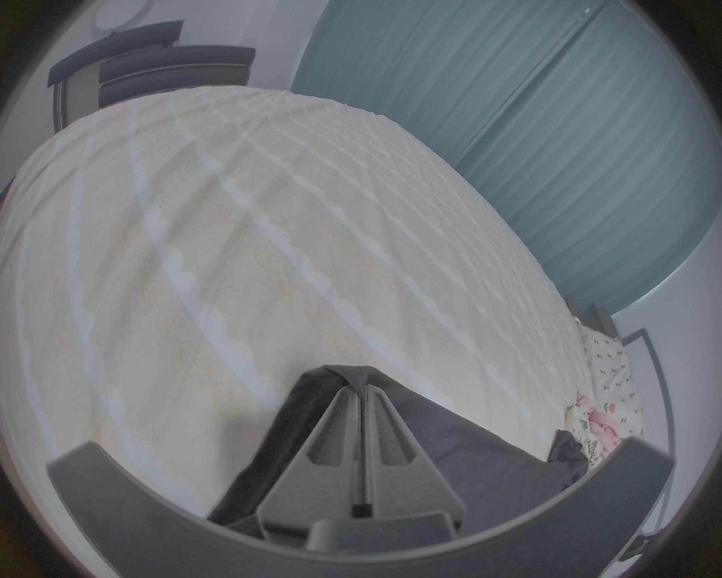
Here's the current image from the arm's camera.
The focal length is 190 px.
From the lens, point <409, 177> is about 37.8 cm away.
Point <219, 295> lies at roughly 10.7 cm from the camera.
In camera coordinates, point <454, 277> has a depth of 24.5 cm.
The depth at point <496, 166> is 92.3 cm.
Of point <518, 199> and point <278, 161>, the camera is farther from point <518, 199>.
The estimated distance from point <219, 295> to point <496, 166> is 145.1 cm.
